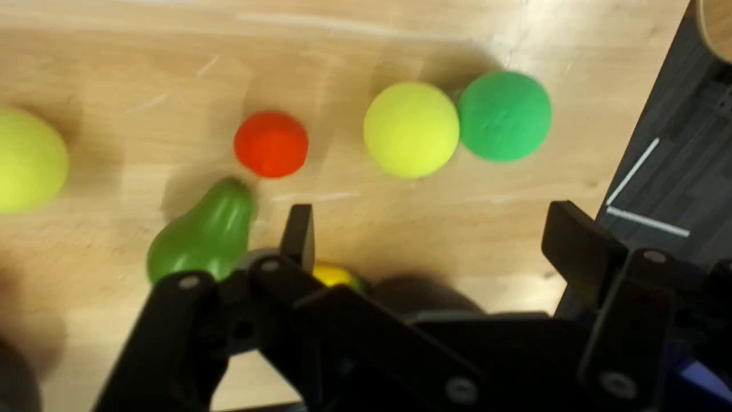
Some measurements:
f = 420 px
**I'd like the distance from the camera to the small red round @ 271,144. Report lengths in millimeters. A rough figure will do. Just the number.**
253

**Measured side to side, is the green ball @ 505,116 larger than 40 mm? Answer yes or no.**
Yes.

**Ignore everything else; how wide is the small red round @ 271,144, in millimeters? A rough figure will do. Just the number.**
47

**I need the width of the yellow ball @ 412,130. Report lengths in millimeters. A rough figure will do. Just the number.**
61

**Depth to the green ball @ 505,116, please. Report lengths in millimeters. A rough figure will do. Just the number.**
257

